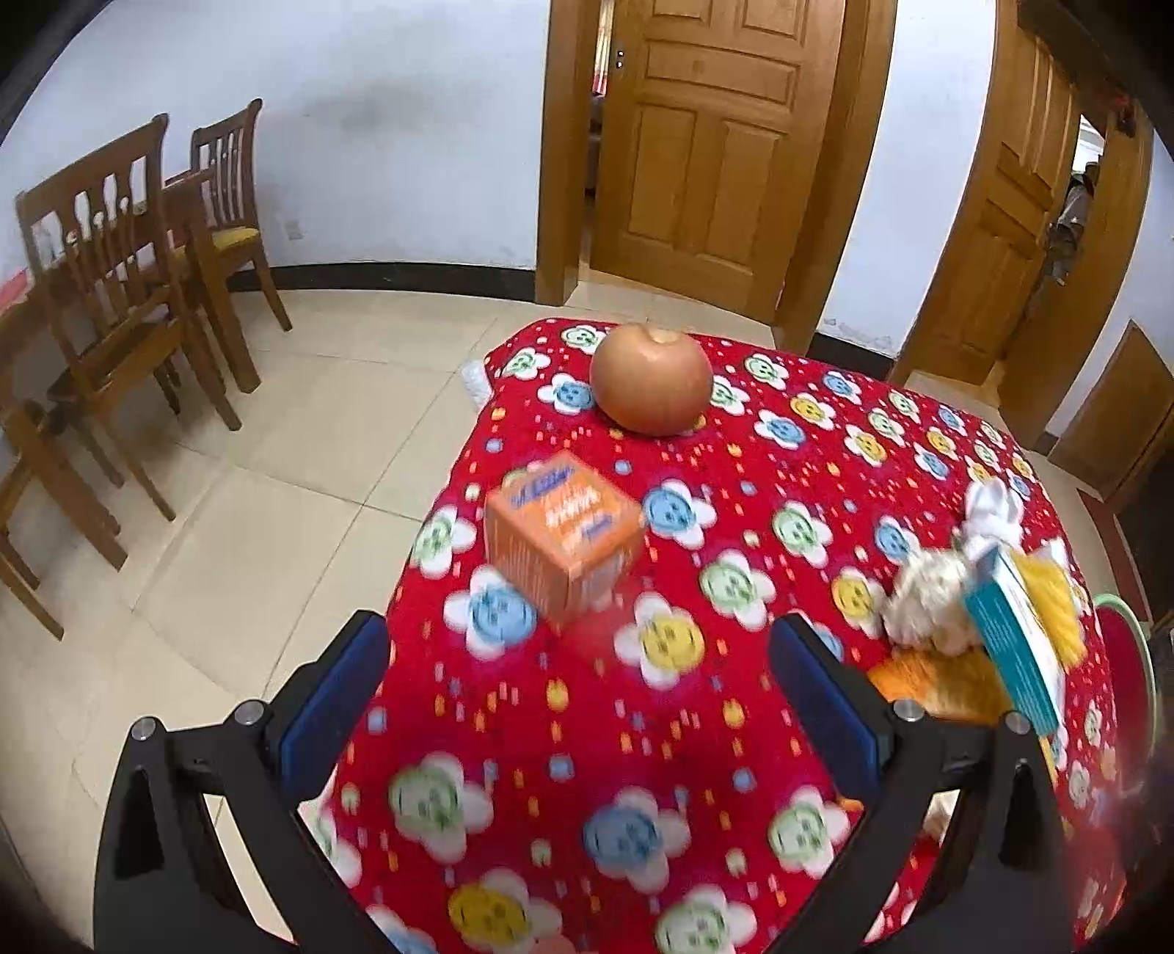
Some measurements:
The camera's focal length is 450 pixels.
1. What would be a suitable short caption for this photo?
Open gripper over a colorful covered surface
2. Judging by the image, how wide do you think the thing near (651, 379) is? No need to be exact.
Around 7 centimeters, I'd say.
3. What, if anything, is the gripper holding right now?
The gripper is open and isn't holding anything.
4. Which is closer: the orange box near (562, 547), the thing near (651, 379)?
It looks like the orange box is nearer.
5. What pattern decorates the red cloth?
The red cloth is decorated with smiling flowers in white, blue, green and yellow.
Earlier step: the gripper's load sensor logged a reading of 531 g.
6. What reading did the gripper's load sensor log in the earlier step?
The load sensor logged 531 g.
